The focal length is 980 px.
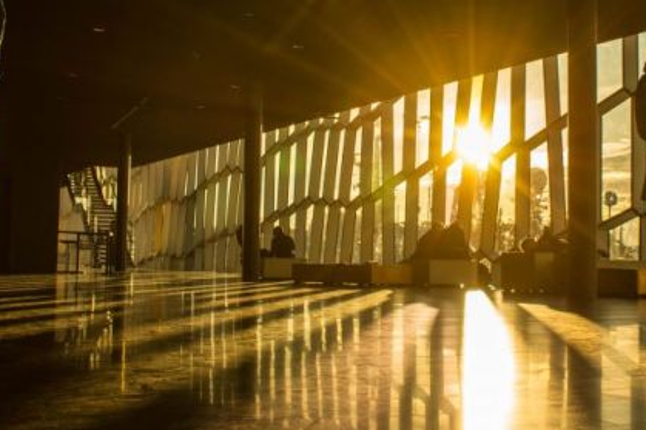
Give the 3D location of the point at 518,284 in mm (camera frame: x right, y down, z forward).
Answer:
(2542, 905, 12573)

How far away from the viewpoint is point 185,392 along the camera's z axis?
2863mm

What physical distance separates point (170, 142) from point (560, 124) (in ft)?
54.9

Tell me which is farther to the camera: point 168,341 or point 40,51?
point 40,51

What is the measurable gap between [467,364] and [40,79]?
18028 mm

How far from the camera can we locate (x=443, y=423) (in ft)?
7.51

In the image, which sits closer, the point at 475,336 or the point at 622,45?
the point at 475,336

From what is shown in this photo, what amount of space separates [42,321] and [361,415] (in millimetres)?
4191

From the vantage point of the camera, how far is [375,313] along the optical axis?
7099 mm

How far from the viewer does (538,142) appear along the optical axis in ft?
55.9

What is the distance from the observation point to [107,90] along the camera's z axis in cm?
2136

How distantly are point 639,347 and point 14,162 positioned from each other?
2475cm

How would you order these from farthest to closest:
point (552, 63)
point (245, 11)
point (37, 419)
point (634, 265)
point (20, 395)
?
1. point (552, 63)
2. point (245, 11)
3. point (634, 265)
4. point (20, 395)
5. point (37, 419)

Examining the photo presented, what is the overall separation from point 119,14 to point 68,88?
683 centimetres

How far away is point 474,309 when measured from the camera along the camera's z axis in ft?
25.8

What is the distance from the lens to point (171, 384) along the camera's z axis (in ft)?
9.95

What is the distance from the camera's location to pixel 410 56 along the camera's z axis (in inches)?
686

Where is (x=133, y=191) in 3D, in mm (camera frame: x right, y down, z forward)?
(-8350, -1073, 44774)

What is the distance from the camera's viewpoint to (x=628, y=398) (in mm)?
2680

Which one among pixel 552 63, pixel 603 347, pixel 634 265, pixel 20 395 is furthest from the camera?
pixel 552 63

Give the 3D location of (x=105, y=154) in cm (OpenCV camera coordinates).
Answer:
(-732, -208, 3422)

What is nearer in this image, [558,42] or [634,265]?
[634,265]

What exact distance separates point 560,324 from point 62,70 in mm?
15084
